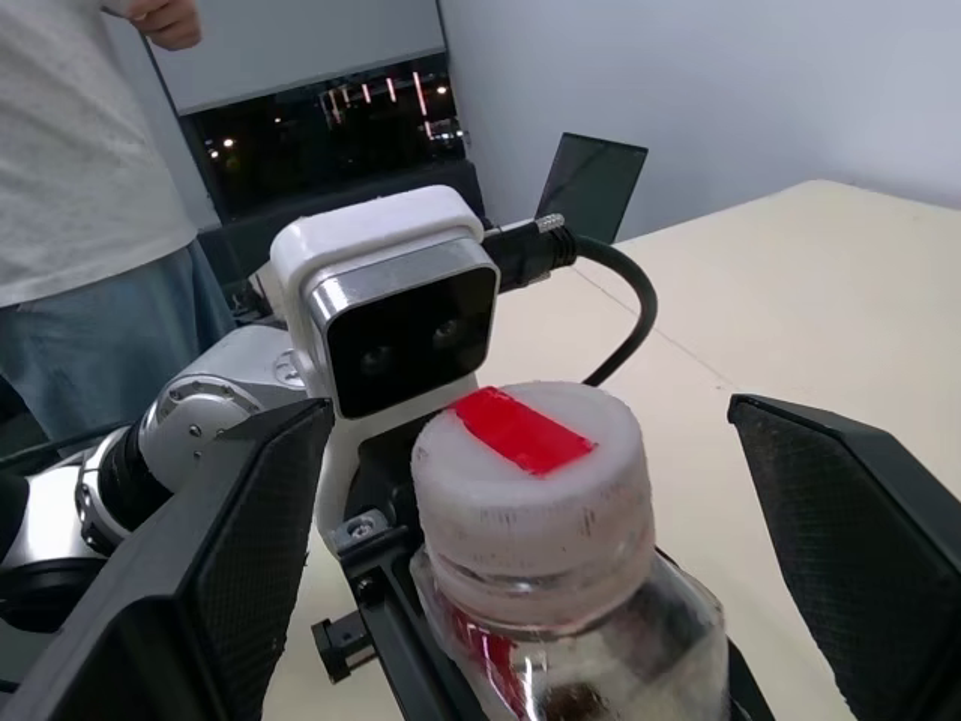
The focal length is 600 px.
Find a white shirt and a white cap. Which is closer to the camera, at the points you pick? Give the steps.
White shirt: at (92, 211), depth ≈ 73.9 cm
White cap: at (568, 532), depth ≈ 7.9 cm
Compare the depths: 7.9 < 73.9
Closer: white cap
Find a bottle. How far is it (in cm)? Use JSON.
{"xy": [551, 600], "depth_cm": 8.3}
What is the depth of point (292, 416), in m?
0.09
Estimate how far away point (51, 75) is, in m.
0.71
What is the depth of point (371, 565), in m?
0.13
